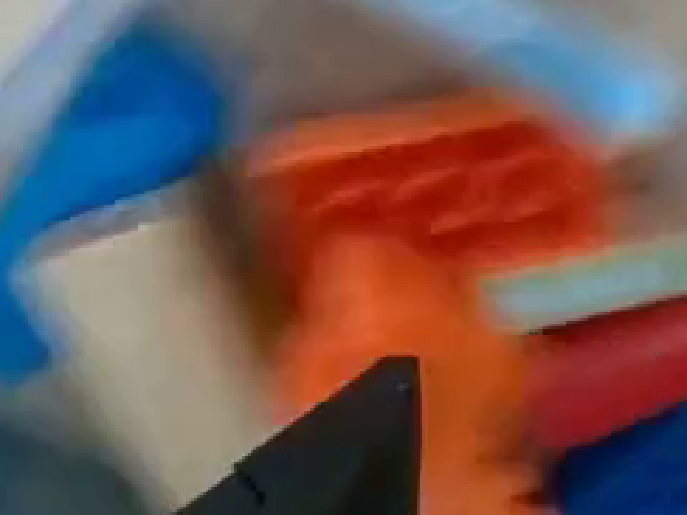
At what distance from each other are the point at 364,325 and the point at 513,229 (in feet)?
0.110

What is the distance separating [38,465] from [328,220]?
97mm

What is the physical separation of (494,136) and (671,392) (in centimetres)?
7.1

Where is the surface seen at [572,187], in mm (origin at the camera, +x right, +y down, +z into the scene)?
(43, -13, 165)

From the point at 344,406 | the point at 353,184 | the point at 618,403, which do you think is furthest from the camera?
the point at 618,403

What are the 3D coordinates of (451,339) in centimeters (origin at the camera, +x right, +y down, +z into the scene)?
(2.0, 1.5, 16.6)

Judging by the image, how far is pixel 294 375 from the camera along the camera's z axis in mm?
166

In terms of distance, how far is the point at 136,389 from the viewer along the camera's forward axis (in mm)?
164

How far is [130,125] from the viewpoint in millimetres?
160

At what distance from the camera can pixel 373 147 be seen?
15.7cm

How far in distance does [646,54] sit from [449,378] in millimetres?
83

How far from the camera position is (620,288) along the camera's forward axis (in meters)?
0.172

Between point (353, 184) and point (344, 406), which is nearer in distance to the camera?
point (344, 406)

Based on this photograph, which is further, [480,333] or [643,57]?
[643,57]

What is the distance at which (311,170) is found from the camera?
158 mm

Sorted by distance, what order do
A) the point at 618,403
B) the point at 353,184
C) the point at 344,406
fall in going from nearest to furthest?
1. the point at 344,406
2. the point at 353,184
3. the point at 618,403

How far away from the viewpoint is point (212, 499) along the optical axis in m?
0.073

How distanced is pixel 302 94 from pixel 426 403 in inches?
2.64

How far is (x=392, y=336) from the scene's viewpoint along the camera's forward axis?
0.160 meters

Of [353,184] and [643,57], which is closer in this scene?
[353,184]

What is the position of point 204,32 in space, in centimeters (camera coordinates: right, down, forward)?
(-2.6, -4.4, 18.2)

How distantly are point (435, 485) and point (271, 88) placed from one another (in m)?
0.087

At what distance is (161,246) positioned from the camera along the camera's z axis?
6.08 inches
